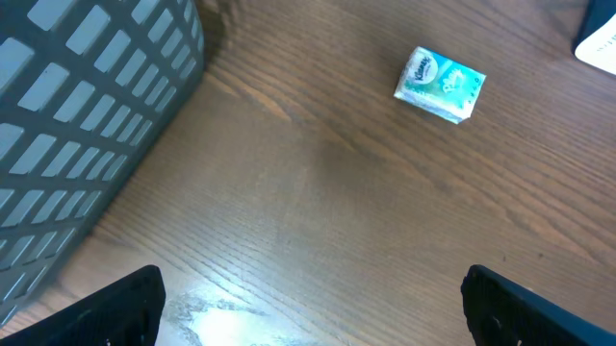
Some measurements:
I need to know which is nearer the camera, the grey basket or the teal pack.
The grey basket

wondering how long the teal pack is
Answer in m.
About 0.075m

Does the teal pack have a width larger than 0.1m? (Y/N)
N

